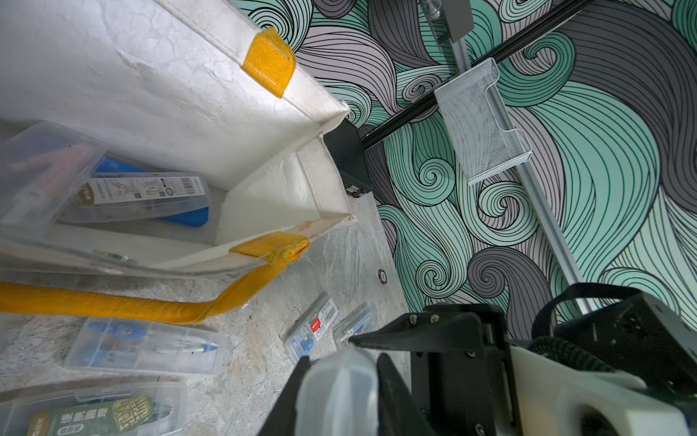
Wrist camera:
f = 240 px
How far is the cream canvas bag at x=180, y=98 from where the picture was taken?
About 8 inches.

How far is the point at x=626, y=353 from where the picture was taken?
About 6 inches.

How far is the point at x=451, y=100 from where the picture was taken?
About 27 inches.

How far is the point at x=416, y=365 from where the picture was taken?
About 7 inches.

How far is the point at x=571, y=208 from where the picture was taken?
About 23 inches.

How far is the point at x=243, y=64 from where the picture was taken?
About 8 inches.

